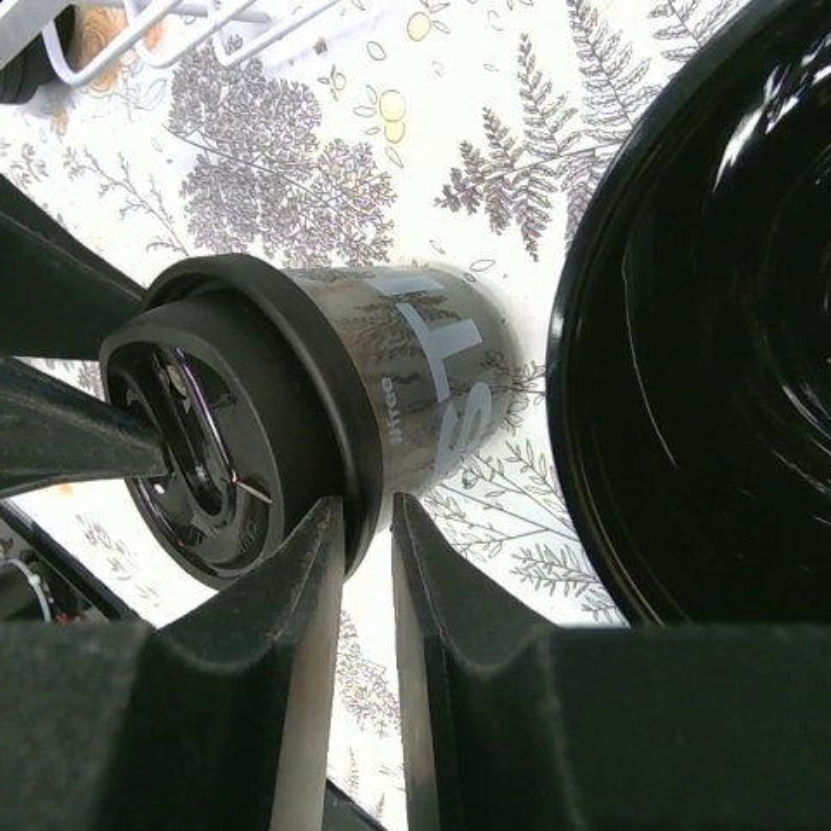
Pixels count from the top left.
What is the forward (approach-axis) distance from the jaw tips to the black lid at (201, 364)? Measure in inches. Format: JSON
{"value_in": 1.0}

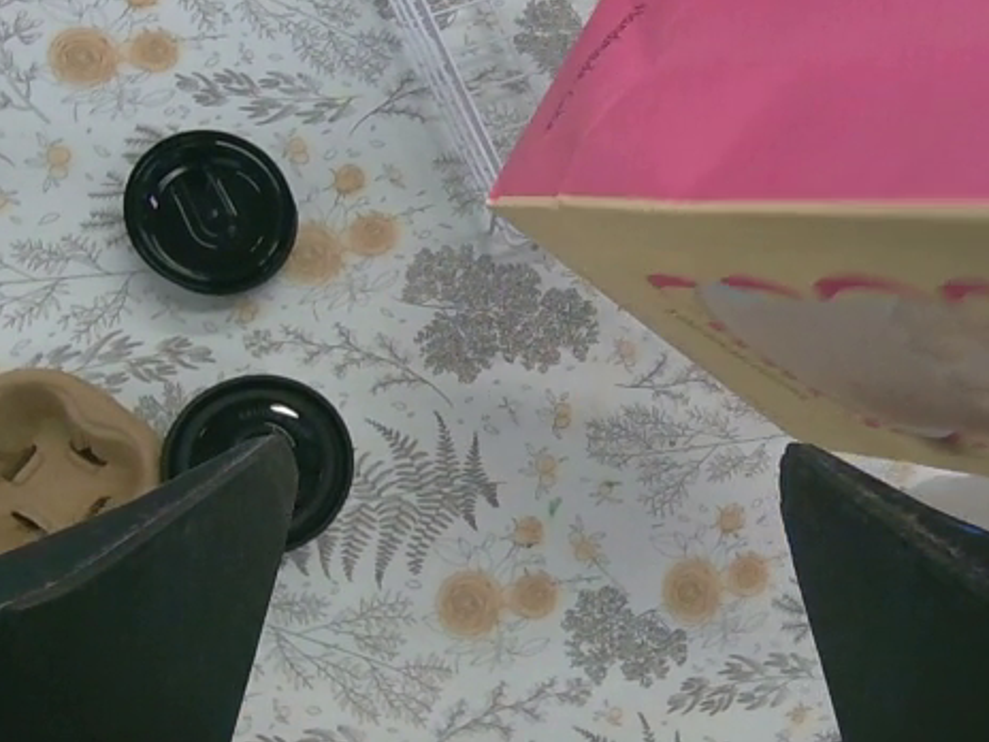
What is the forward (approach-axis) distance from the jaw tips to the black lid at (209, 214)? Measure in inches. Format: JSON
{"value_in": 11.2}

